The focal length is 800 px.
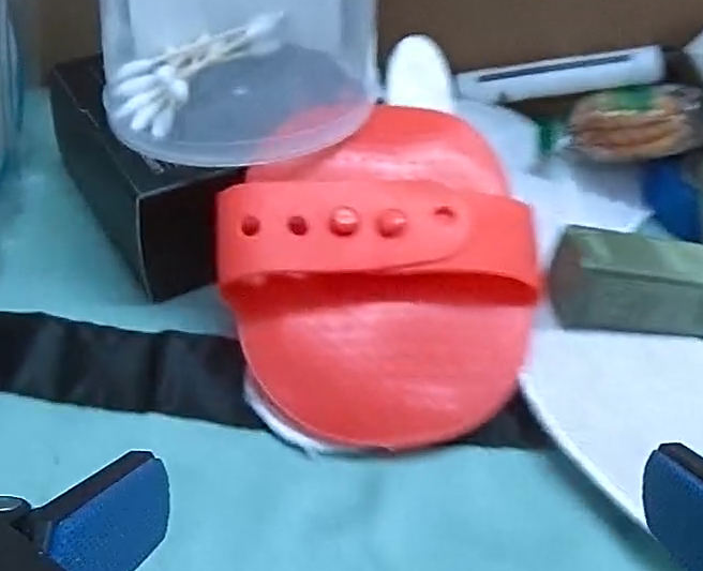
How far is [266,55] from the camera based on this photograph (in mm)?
220

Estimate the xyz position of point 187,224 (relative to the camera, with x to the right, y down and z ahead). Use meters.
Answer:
(-0.051, -0.019, 0.245)

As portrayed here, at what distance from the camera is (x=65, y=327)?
0.244 metres

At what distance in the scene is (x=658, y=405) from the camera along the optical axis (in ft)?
0.728

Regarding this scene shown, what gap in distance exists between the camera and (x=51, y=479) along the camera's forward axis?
0.202 m

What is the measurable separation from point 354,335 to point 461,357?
31mm

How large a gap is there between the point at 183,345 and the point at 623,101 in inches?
7.72

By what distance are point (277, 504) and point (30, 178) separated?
0.179m

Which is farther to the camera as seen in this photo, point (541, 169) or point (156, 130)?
point (541, 169)

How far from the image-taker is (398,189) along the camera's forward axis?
234mm

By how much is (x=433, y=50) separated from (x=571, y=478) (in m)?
0.166

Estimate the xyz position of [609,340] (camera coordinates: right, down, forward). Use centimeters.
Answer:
(8.0, 1.7, 24.0)

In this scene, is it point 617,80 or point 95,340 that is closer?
point 95,340

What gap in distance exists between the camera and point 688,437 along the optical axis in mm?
215

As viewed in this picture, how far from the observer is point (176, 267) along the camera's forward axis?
0.252 meters

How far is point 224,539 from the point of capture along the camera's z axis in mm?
193

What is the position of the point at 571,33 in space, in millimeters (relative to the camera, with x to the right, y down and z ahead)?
(93, -107, 321)

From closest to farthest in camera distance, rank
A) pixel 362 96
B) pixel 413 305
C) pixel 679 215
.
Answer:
pixel 413 305
pixel 362 96
pixel 679 215

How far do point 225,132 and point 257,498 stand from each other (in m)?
0.105

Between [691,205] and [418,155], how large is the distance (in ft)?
0.394

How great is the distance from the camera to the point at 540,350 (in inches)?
9.18

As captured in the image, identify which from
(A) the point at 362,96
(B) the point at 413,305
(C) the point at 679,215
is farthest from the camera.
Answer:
(C) the point at 679,215

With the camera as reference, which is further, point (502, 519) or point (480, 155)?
point (480, 155)
